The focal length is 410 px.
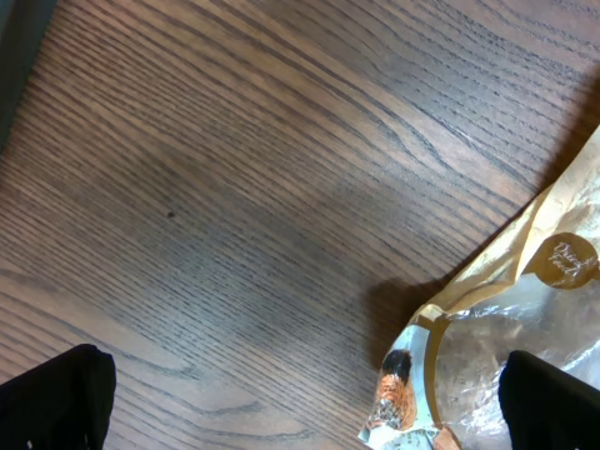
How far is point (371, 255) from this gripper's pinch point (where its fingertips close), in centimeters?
10.3

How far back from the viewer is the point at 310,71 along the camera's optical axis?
0.174 m

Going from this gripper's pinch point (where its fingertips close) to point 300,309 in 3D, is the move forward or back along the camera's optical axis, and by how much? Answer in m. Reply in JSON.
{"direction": "forward", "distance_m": 0.104}

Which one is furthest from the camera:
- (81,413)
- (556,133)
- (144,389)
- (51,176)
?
(144,389)

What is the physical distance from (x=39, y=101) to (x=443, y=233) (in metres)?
0.194

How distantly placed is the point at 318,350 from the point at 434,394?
0.198 ft

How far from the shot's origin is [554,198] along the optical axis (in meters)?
0.171

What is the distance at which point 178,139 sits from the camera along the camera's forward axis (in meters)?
0.184

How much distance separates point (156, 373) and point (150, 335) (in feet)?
0.071

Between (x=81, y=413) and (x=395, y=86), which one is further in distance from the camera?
(x=395, y=86)

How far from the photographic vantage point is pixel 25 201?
7.73 inches

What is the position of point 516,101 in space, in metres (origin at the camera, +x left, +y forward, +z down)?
(-0.092, 0.171, -0.052)

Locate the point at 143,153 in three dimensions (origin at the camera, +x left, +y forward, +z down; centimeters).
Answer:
(7.2, 18.7, -3.3)

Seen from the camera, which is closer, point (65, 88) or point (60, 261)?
point (65, 88)

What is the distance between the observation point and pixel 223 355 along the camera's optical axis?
20.8 cm

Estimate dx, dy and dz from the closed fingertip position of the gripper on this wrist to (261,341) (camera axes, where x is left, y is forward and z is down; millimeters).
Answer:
(19, 109, 25)

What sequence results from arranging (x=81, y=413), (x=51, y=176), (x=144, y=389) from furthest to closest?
1. (x=144, y=389)
2. (x=51, y=176)
3. (x=81, y=413)

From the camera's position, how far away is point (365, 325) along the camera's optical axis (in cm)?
19.9

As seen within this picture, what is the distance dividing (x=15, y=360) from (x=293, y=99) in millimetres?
201

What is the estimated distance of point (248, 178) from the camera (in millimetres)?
186

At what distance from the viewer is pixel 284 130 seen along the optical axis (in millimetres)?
180

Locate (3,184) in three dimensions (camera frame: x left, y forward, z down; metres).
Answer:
(0.143, 0.195, -0.020)

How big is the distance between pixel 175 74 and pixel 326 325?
0.446 ft

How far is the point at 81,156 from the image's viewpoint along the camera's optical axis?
0.621 feet

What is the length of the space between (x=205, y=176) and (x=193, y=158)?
0.010 m

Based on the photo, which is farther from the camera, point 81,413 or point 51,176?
point 51,176

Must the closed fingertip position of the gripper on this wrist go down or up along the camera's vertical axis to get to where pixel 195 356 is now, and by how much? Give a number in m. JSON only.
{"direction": "down", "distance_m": 0.034}
